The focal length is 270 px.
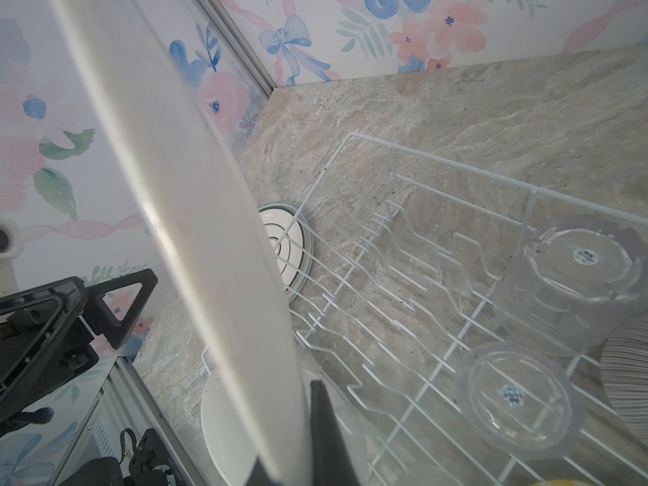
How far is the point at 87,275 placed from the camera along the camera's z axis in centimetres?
49.9

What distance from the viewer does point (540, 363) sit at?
0.643ft

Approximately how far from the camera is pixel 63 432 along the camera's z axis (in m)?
0.53

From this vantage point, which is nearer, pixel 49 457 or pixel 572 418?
pixel 572 418

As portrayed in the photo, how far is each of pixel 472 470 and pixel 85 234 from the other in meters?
0.67

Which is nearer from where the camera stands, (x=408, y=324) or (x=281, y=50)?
(x=408, y=324)

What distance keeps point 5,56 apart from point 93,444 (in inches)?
25.95

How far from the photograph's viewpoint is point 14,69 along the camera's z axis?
1.200 feet

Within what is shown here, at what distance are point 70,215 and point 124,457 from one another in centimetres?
41.9

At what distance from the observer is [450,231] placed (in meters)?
0.37

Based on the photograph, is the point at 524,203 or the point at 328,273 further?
the point at 328,273

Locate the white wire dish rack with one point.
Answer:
(438, 165)

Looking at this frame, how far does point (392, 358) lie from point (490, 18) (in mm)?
456

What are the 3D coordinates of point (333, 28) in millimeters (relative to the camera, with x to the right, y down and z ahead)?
(14, -377, 514)

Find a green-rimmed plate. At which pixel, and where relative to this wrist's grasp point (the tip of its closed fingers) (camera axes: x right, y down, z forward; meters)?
[290, 243], offset (-0.051, -0.049, 0.375)

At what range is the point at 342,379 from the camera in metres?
0.36

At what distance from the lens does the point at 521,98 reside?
393mm

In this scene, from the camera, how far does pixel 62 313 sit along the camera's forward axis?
0.533ft

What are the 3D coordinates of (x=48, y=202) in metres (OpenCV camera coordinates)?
(-0.474, -0.065, 0.428)
